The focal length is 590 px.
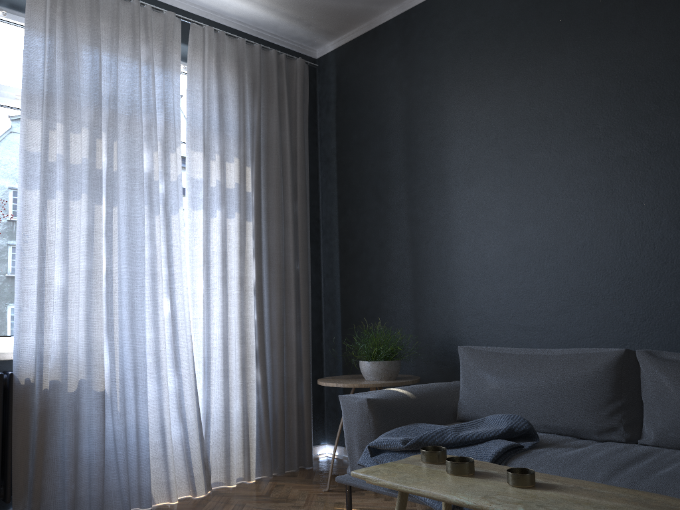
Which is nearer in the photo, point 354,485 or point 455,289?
point 354,485

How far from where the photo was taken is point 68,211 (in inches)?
116

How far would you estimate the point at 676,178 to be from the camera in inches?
102

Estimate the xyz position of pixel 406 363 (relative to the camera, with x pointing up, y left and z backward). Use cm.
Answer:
(-62, -42, -369)

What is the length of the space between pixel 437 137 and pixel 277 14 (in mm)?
1402

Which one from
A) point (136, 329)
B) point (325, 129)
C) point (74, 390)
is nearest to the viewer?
point (74, 390)

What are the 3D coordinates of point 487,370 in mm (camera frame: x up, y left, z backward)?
(-509, -707, -2832)

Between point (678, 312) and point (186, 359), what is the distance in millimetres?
2455

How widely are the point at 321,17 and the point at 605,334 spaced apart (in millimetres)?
2720

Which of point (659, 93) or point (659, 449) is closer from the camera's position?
point (659, 449)

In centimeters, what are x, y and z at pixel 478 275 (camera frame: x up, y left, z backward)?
(-6, -78, -333)

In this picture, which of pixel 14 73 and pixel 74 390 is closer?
pixel 74 390

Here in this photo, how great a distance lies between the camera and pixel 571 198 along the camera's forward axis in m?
2.95

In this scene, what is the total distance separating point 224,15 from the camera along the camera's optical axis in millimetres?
3930

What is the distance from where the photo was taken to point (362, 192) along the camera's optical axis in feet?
13.3

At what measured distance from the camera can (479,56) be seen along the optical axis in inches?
134

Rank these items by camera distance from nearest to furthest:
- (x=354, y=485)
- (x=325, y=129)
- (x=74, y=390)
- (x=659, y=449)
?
1. (x=659, y=449)
2. (x=354, y=485)
3. (x=74, y=390)
4. (x=325, y=129)

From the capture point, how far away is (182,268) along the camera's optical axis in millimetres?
3360

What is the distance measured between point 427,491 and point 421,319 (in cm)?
230

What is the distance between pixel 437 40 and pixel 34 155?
239 cm

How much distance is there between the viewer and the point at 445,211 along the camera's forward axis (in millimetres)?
3523

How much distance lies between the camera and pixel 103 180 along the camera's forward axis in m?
3.13

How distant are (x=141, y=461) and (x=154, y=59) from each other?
224 centimetres
